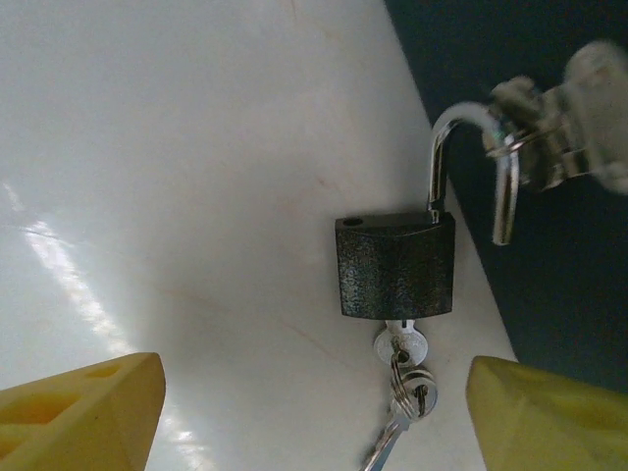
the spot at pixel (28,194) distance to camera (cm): 10.7
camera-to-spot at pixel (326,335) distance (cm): 12.2
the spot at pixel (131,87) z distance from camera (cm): 10.7
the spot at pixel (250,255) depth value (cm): 11.6
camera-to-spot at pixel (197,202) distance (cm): 11.3
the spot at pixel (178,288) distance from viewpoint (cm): 11.5
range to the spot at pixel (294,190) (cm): 11.5
